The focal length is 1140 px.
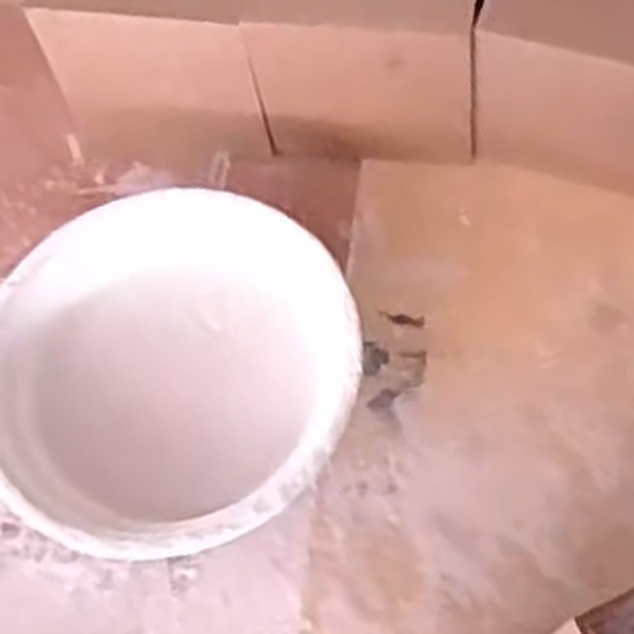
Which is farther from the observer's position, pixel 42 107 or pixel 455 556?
pixel 42 107

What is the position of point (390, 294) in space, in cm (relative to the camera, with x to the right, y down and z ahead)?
(3.8, -1.2, 57.6)

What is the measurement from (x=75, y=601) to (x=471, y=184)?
279 mm

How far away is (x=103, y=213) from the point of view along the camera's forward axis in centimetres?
55.5

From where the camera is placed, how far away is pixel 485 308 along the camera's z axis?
1.856 feet

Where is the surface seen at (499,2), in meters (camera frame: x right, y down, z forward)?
(0.082, -0.141, 0.499)

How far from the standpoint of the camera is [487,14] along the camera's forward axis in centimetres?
50.1

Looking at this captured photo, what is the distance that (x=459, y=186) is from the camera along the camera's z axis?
0.591 metres

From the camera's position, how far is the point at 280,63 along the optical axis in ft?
1.803

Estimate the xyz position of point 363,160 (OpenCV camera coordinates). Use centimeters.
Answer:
(2.5, -8.5, 61.0)

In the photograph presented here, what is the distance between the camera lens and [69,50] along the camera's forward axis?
56.4 cm

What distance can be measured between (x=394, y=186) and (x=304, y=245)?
8.5cm

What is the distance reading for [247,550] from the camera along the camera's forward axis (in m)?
0.528

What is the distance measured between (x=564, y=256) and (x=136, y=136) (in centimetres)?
23.9

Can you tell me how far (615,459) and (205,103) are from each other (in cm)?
26.9

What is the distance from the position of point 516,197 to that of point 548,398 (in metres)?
0.110

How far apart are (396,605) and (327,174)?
0.757 feet

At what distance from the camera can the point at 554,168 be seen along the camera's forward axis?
0.588 meters

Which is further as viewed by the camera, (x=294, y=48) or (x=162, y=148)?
(x=162, y=148)

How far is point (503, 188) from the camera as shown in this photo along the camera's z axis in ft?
1.927
